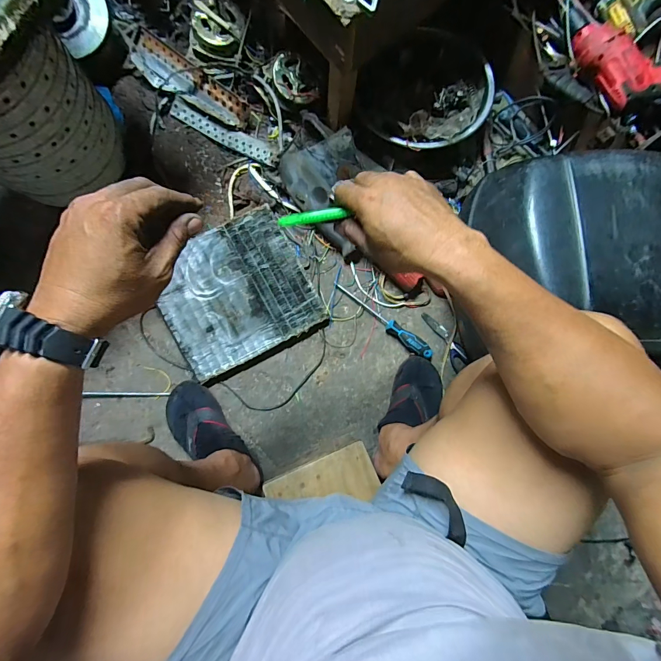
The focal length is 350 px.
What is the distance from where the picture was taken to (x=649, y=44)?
748mm

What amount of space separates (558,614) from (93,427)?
105.1 cm

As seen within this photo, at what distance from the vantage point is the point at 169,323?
725 mm

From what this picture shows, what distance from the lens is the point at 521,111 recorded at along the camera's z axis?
0.828 m

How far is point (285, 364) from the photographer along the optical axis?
766mm

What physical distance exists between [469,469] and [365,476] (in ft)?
0.763

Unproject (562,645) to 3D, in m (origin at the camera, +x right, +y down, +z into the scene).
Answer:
(0.128, 0.173, 0.194)

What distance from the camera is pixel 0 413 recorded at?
22.4 centimetres

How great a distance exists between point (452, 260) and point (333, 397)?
0.524 m

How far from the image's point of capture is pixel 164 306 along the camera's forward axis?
724mm

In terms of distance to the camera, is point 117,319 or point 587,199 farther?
point 587,199

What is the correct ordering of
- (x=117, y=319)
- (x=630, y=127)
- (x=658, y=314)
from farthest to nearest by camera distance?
(x=630, y=127) → (x=658, y=314) → (x=117, y=319)

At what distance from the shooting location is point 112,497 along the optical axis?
330mm

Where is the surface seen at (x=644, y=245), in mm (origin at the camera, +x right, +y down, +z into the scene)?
(437, -118, 490)

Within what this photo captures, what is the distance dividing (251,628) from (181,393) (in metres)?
0.464

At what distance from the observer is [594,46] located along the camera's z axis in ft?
2.225

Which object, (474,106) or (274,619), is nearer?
(274,619)

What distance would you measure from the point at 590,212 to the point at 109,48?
96.5 cm

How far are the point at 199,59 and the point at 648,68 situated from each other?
89.2cm

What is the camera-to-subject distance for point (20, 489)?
228 mm

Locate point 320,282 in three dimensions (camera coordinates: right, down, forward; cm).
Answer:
(-2.3, -10.6, 78.4)

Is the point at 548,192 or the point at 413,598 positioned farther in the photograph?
the point at 548,192

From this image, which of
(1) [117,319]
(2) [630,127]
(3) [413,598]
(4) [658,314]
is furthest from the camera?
(2) [630,127]
